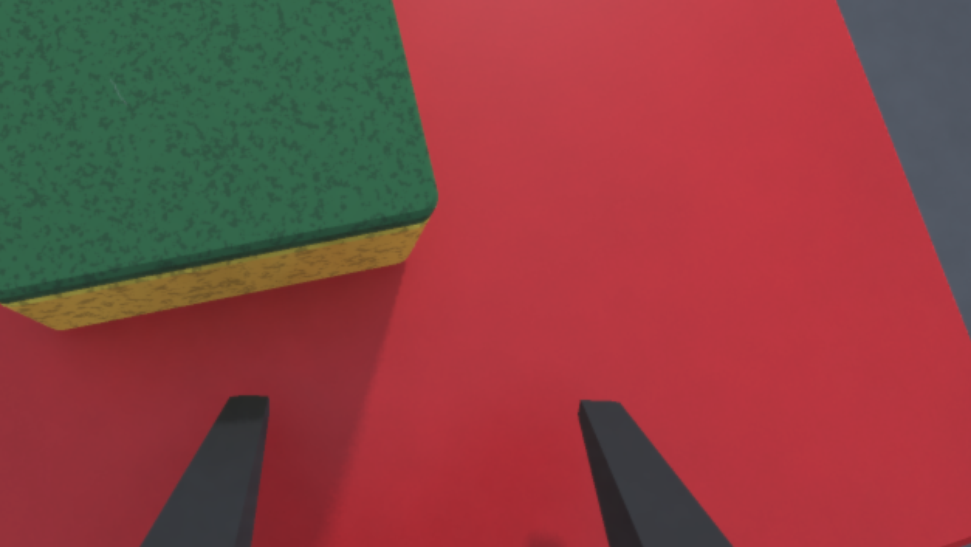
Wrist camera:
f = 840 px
the sponge at (174, 116) horizontal offset from tool tip:
Left by 1.6 in.
the sponge at (174, 116) depth:
5.2 in.
fingertips to the point at (863, 375):
3.8 in.
jaw tips to the point at (697, 344) forward along the gripper's pointing direction:
0.9 in.
